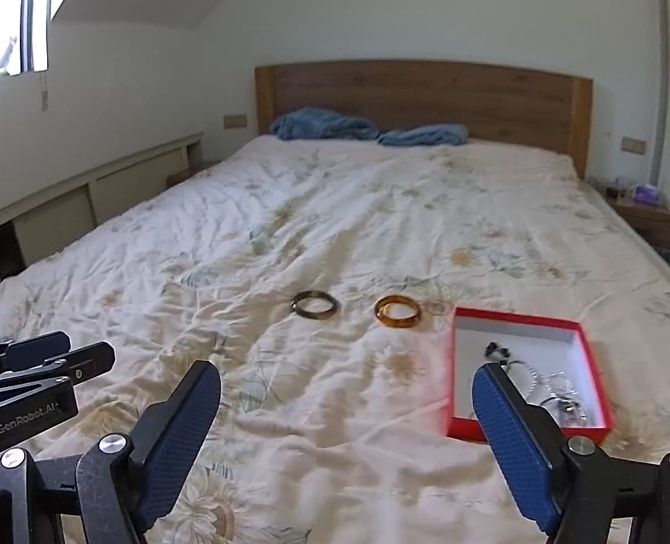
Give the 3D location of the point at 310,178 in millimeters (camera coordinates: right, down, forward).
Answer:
(-89, -338, 1356)

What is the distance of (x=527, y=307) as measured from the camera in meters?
0.584

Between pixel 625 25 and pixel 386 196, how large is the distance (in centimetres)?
177.6

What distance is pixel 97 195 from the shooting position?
1588mm

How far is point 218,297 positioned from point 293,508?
42.0 centimetres

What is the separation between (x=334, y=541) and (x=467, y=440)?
0.184 metres

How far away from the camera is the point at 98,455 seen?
0.228 ft

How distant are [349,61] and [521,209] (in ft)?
4.265

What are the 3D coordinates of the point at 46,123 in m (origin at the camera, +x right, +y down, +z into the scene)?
(-1.233, -0.619, 1.190)

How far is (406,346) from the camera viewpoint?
53.6cm

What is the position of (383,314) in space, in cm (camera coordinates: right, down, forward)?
(7.6, 6.7, 59.9)

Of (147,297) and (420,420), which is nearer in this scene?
(420,420)

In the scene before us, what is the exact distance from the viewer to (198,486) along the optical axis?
328mm

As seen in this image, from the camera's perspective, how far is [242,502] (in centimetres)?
30.9

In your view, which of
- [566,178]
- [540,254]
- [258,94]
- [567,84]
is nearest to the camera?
[540,254]

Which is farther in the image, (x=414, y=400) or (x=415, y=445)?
(x=414, y=400)

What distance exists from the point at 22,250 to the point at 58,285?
2.818ft

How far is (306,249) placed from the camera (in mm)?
840

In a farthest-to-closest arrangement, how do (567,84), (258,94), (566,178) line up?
(258,94), (567,84), (566,178)

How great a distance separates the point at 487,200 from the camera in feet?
3.737

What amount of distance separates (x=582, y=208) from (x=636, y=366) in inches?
33.30

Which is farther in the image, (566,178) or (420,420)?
(566,178)

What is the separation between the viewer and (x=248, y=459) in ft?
1.227
